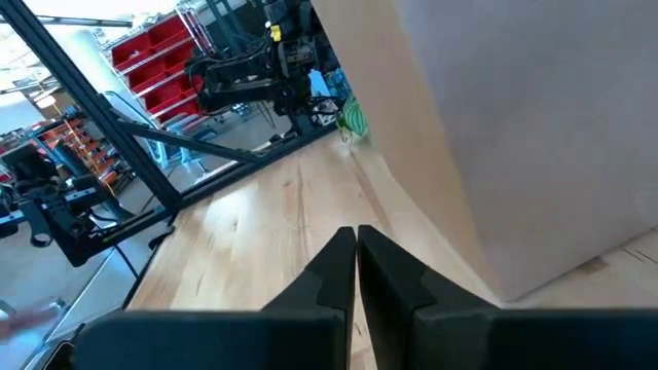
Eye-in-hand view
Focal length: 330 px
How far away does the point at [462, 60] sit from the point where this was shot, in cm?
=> Approximately 15.5 cm.
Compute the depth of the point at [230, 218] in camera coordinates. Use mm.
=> Approximately 604 mm.
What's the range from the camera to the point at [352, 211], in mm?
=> Approximately 438 mm.
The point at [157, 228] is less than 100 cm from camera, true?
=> Yep.
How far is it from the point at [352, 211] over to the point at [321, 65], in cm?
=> Approximately 28.5 cm.
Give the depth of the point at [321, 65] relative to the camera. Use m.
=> Approximately 0.580 m.
